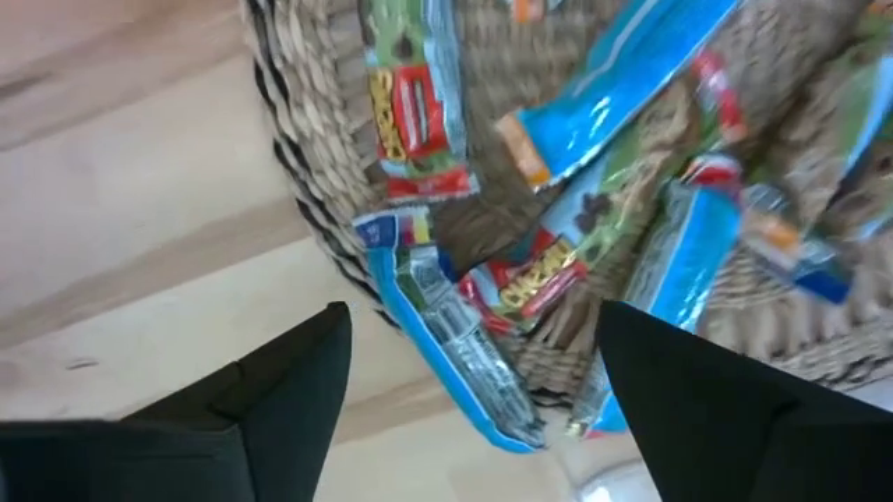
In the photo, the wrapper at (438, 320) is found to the left of the gripper.
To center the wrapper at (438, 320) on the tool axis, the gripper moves 1.2 centimetres left and 3.0 centimetres down.
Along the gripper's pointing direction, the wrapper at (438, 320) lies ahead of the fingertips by 5.6 centimetres.
